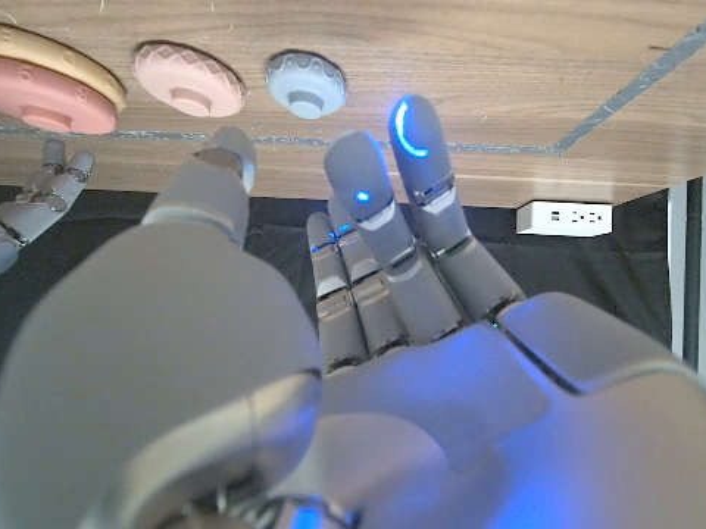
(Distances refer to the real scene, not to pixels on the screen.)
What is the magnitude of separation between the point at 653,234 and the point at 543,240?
17.6cm

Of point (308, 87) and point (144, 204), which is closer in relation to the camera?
point (308, 87)

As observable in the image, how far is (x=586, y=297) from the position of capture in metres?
0.576

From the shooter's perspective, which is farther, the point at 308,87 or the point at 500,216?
the point at 500,216

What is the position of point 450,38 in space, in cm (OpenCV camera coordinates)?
(6.4, -13.4, 21.0)

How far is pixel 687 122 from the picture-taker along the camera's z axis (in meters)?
0.271

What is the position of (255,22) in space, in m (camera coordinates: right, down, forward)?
(-0.060, -0.140, 0.217)

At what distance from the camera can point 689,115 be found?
0.858ft

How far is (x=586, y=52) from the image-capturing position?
8.13 inches

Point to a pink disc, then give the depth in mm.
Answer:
(187, 78), 253 mm

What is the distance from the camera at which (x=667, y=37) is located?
0.186m

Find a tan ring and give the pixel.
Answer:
(59, 58)

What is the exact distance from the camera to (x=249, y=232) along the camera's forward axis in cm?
65.9

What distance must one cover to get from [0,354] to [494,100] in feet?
3.032

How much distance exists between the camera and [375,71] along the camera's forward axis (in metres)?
0.251

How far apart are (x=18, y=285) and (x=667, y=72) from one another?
0.991 m

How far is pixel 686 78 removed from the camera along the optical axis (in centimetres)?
21.8

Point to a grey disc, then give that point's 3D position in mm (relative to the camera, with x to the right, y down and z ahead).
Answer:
[306,84], at (-32, -120, 245)

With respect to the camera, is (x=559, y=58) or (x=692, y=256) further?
(x=692, y=256)

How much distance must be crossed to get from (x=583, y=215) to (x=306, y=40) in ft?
1.728
